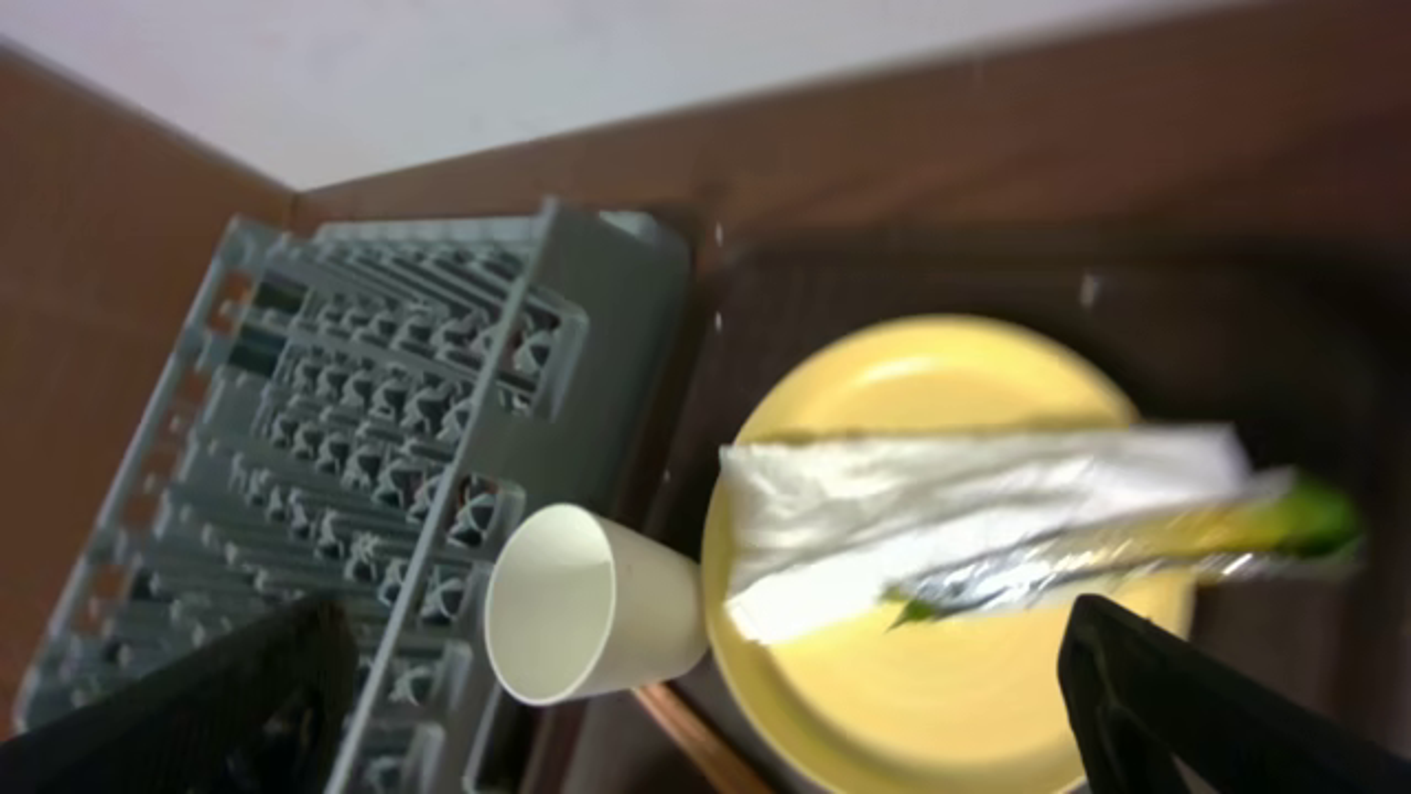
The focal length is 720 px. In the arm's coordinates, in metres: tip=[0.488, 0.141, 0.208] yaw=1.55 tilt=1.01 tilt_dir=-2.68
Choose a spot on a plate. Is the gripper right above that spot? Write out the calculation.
Plate: pixel (918, 706)
Where the gripper would land: (1054, 692)
Offset right in the picture ≈ -0.048 m
Offset up in the picture ≈ -0.005 m
Picture right, in the arm's axes = (cos(yaw), sin(yaw)) = (cos(1.55), sin(1.55)) = (0.021, 1.000)
Picture up, in the arm's axes = (-sin(yaw), cos(yaw)) = (-1.000, 0.021)
Move = offset right · picture right + offset up · picture up = -0.048 · (0.021, 1.000) + (-0.005) · (-1.000, 0.021) = (0.004, -0.048) m
New position = tip + move = (0.488, 0.141) + (0.004, -0.048) = (0.492, 0.093) m
Length of the move = √(0.004² + (-0.048)²) = 0.048 m
Lined up (within 0.02 m)? 0.048 ≥ 0.02, so no
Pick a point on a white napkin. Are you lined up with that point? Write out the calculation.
White napkin: pixel (860, 510)
Where the gripper would land: (1054, 692)
Offset right in the picture ≈ -0.057 m
Offset up in the picture ≈ 0.069 m
Picture right, in the arm's axes = (cos(yaw), sin(yaw)) = (cos(1.55), sin(1.55)) = (0.021, 1.000)
Picture up, in the arm's axes = (-sin(yaw), cos(yaw)) = (-1.000, 0.021)
Move = offset right · picture right + offset up · picture up = -0.057 · (0.021, 1.000) + 0.069 · (-1.000, 0.021) = (-0.070, -0.056) m
New position = tip + move = (0.488, 0.141) + (-0.070, -0.056) = (0.418, 0.085) m
Length of the move = √((-0.070)² + (-0.056)²) = 0.090 m
Lined up (within 0.02 m)? 0.090 ≥ 0.02, so no
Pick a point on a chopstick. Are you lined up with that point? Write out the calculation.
Chopstick: pixel (697, 739)
Where the gripper would land: (1054, 692)
Offset right in the picture ≈ -0.149 m
Offset up in the picture ≈ -0.018 m
Picture right, in the arm's axes = (cos(yaw), sin(yaw)) = (cos(1.55), sin(1.55)) = (0.021, 1.000)
Picture up, in the arm's axes = (-sin(yaw), cos(yaw)) = (-1.000, 0.021)
Move = offset right · picture right + offset up · picture up = -0.149 · (0.021, 1.000) + (-0.018) · (-1.000, 0.021) = (0.015, -0.149) m
New position = tip + move = (0.488, 0.141) + (0.015, -0.149) = (0.503, -0.008) m
Length of the move = √(0.015² + (-0.149)²) = 0.150 m
Lined up (within 0.02 m)? 0.150 ≥ 0.02, so no
